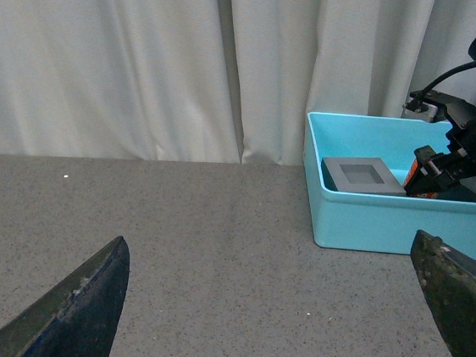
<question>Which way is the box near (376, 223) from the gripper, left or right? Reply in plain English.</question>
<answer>Right, judging by the image.</answer>
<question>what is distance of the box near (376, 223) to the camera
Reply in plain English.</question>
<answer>It's 0.429 meters away.</answer>
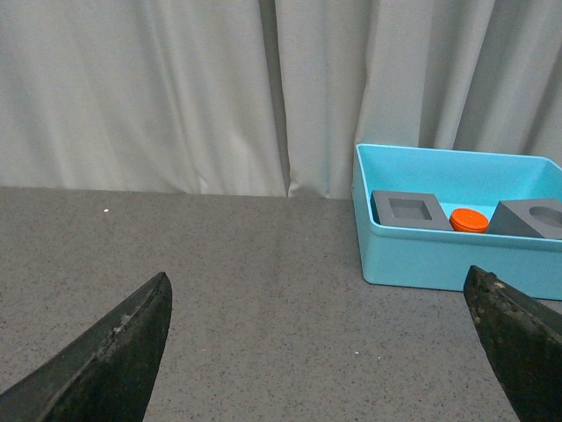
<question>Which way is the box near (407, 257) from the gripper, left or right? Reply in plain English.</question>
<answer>Right, judging by the image.</answer>
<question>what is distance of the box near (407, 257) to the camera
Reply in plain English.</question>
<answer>It's 0.433 meters away.</answer>
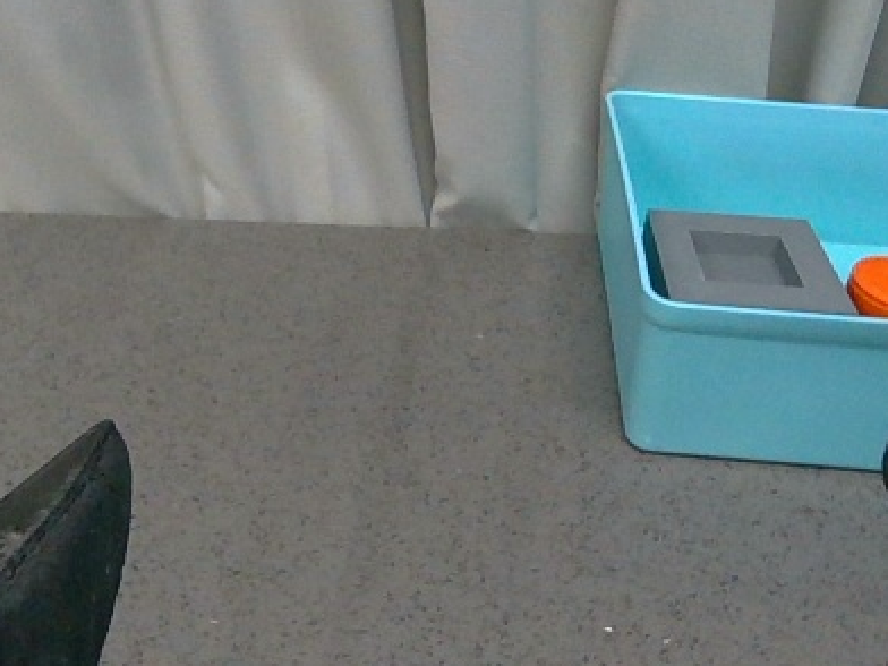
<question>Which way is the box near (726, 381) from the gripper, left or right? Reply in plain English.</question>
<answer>Right, judging by the image.</answer>
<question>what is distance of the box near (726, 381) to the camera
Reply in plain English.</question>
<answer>It's 0.433 meters away.</answer>
